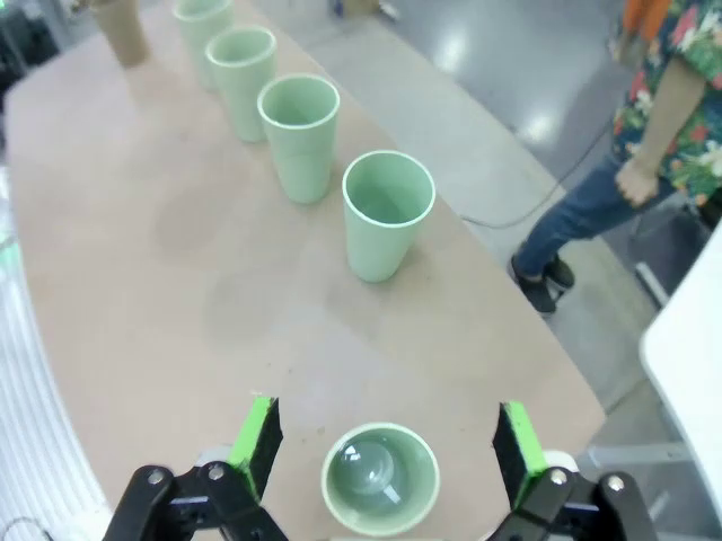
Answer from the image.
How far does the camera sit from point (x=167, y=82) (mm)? approx. 618 mm
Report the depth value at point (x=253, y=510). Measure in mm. approx. 77 mm
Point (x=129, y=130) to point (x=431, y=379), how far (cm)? approx. 62.0 cm
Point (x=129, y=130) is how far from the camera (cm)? approx. 57.6 cm
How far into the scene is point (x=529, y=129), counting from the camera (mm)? approx. 1877 mm
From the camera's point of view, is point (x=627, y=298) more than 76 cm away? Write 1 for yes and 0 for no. 1
